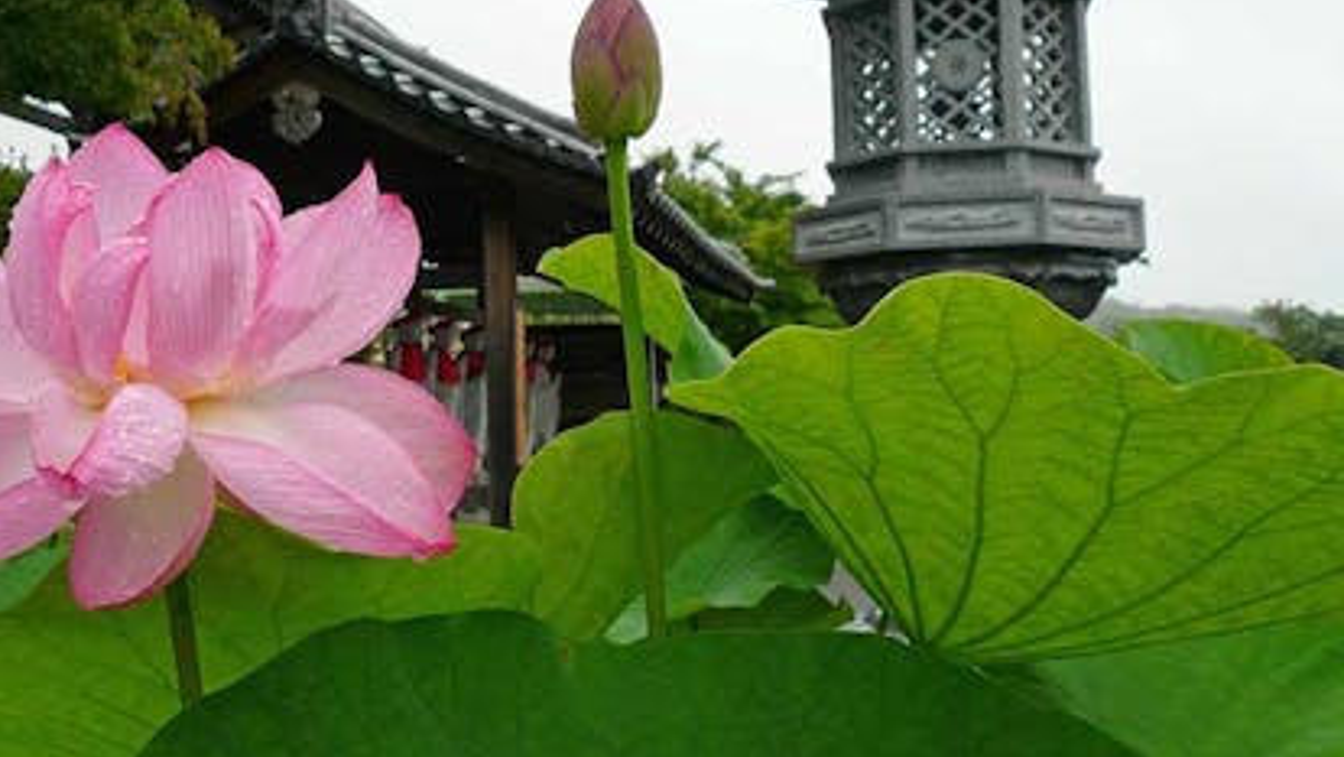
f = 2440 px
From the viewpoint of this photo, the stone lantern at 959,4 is 405.8 cm away.
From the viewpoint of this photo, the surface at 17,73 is 570.9 cm away.
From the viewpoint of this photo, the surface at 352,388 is 110.5 cm away.
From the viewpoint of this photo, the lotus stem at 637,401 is 113.3 cm away.
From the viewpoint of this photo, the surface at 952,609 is 114.2 cm away.
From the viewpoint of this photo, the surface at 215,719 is 107.7 cm away.
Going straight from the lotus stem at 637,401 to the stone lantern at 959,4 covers 305.1 cm.
